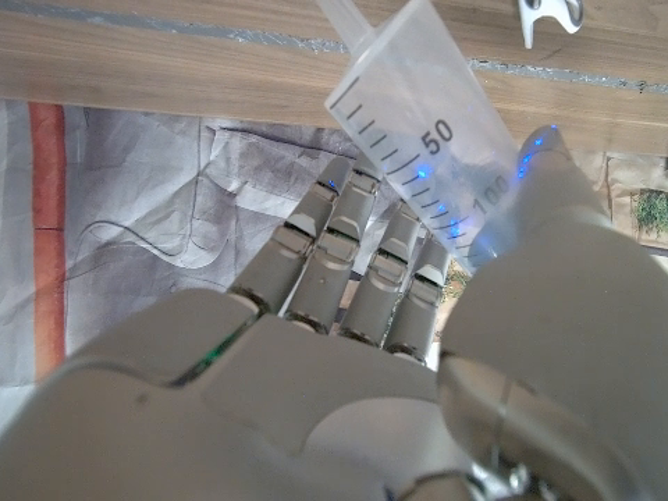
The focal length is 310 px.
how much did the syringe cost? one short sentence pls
I can't tell its price from the photo.
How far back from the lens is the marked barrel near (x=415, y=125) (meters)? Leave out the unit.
0.099
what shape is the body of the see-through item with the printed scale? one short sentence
It's a cylindrical tube with a narrow nozzle at one end.
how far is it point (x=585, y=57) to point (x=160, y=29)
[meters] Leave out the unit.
0.367
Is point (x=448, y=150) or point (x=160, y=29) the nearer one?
point (x=448, y=150)
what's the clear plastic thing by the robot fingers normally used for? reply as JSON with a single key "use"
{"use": "drawing up, measuring and dispensing liquids"}
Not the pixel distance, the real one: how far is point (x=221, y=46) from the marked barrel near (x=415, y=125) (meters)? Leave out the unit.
0.271
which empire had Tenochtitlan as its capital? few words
The Aztec Empire
